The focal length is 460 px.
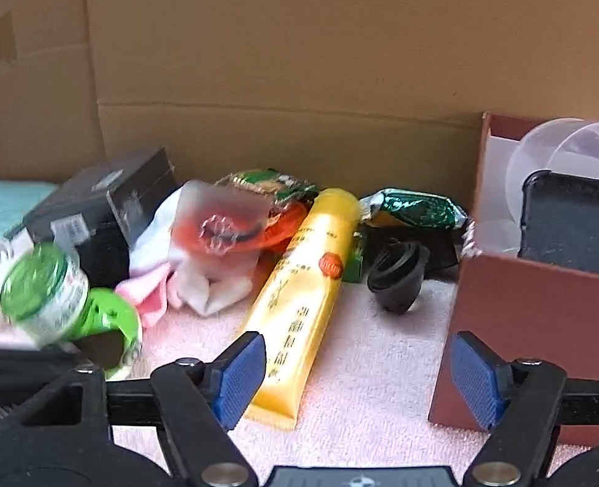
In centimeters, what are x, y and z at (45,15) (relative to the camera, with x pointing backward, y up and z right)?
(-38.0, 22.9, -27.1)

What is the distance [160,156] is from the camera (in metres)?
0.384

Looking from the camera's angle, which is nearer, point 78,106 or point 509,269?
point 509,269

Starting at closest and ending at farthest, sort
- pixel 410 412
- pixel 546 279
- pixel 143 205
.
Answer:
pixel 546 279
pixel 410 412
pixel 143 205

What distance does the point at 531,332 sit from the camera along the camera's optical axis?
170 mm

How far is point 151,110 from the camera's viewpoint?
392mm

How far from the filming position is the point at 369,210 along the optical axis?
0.321 meters

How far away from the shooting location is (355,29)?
298 millimetres

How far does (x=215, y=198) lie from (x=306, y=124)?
0.308ft

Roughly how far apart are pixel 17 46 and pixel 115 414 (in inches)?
19.78

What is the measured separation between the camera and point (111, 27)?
0.363 meters

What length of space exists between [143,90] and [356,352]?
290mm

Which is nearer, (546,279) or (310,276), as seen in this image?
(546,279)

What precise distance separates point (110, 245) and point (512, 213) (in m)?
0.283

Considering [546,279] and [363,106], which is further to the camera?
[363,106]

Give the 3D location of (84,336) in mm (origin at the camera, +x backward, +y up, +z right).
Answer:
(-238, -52, -123)

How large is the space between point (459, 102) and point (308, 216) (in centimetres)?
13.5

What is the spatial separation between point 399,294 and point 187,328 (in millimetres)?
143

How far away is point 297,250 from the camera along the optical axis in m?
0.302

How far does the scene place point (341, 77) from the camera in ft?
1.051

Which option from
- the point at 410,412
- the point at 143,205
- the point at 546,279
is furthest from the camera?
the point at 143,205

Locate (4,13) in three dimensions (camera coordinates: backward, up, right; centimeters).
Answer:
(-39.7, 25.4, -34.7)

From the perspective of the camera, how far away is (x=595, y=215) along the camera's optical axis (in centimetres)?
18.2
